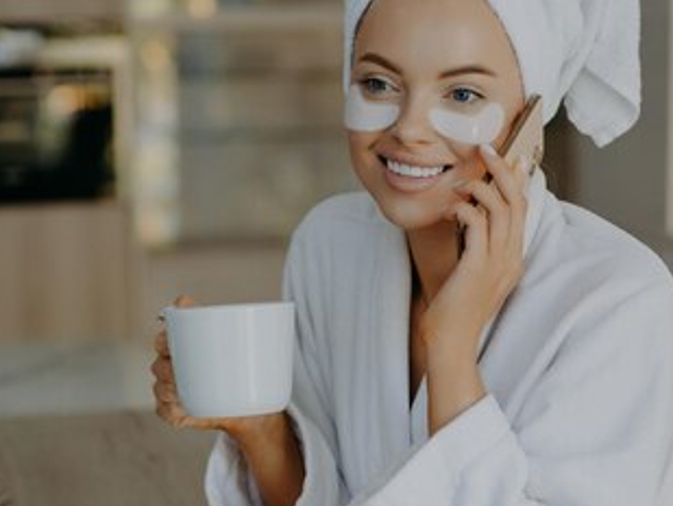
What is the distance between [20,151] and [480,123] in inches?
136

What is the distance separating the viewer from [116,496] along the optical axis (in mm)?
1961

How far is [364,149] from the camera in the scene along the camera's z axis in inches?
56.8

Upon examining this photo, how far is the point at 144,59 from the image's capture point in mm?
5063

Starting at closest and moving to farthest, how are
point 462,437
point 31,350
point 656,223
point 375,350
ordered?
point 462,437
point 375,350
point 31,350
point 656,223

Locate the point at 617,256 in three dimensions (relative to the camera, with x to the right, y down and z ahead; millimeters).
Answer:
(222, 3, 1424)

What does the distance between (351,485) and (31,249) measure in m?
3.25

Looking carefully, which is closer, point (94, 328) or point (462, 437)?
point (462, 437)

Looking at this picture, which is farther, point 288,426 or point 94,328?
point 94,328

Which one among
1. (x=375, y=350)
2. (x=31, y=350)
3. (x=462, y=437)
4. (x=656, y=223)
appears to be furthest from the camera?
(x=656, y=223)

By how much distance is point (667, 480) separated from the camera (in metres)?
1.39

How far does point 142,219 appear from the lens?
5.10 m

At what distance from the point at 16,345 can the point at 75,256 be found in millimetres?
1684

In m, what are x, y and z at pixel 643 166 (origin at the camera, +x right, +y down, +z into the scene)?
(0.68, -0.19, 4.02)

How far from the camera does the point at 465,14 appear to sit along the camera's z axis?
1.38 metres

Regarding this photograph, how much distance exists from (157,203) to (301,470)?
143 inches

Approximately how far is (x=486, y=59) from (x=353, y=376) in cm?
33

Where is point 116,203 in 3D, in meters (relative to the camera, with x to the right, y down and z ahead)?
(-0.59, -0.13, 4.73)

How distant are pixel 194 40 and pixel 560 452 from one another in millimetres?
3914

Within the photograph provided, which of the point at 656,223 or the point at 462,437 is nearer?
the point at 462,437

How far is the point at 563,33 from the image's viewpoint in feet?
4.66

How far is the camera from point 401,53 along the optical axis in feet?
4.60

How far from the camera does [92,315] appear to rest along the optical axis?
476 cm
